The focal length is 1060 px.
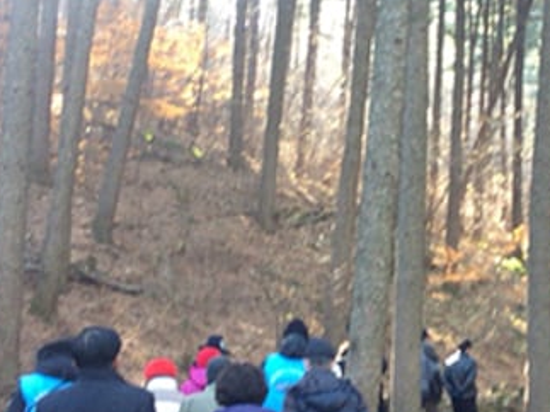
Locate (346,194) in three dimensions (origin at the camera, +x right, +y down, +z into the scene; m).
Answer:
(1.13, -0.18, 16.74)

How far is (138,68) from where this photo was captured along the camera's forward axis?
2036cm

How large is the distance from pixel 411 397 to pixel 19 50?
6583mm

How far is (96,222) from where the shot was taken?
22084 mm

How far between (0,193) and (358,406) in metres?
8.04

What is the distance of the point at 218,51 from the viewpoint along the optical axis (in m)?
32.7

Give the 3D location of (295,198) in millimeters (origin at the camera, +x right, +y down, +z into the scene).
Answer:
(555, -199, 28261)

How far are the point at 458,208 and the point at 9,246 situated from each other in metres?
14.6

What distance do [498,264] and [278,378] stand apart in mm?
21152

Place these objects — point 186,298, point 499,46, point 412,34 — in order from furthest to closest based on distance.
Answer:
1. point 499,46
2. point 186,298
3. point 412,34

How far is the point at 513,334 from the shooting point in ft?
82.3

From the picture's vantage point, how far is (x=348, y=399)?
23.1ft

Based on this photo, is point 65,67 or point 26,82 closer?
point 26,82

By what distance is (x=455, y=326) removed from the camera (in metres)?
24.6

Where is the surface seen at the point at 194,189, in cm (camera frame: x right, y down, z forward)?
(-193, -38, 2664)

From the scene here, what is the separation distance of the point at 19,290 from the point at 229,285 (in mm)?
8506

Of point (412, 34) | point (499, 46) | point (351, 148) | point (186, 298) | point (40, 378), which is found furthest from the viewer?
point (499, 46)

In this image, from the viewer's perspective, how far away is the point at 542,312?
47.5ft

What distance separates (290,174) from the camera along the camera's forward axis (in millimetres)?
30070

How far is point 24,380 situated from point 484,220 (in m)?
24.3

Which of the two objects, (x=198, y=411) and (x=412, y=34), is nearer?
(x=198, y=411)

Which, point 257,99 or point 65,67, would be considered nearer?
point 65,67

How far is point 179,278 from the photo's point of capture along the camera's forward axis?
2173 centimetres
